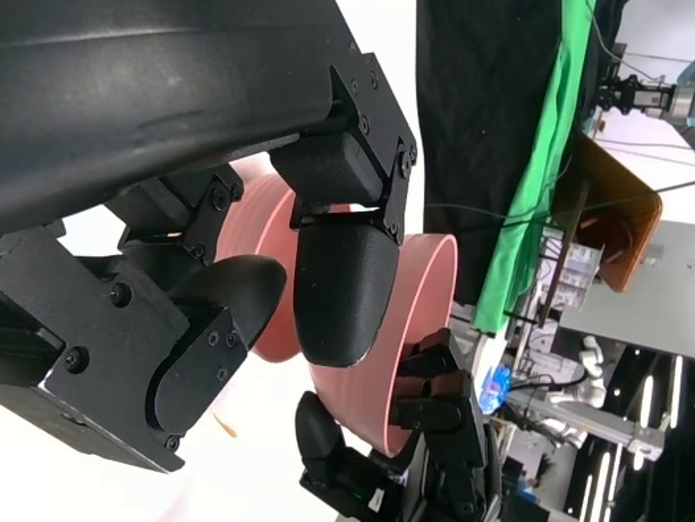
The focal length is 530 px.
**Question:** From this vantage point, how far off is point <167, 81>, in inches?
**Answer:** approx. 2.6 in

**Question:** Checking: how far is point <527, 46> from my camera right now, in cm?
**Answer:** approx. 77.9 cm

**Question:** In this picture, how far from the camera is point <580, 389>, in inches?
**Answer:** approx. 102.1 in

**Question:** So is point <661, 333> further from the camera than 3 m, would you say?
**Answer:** no

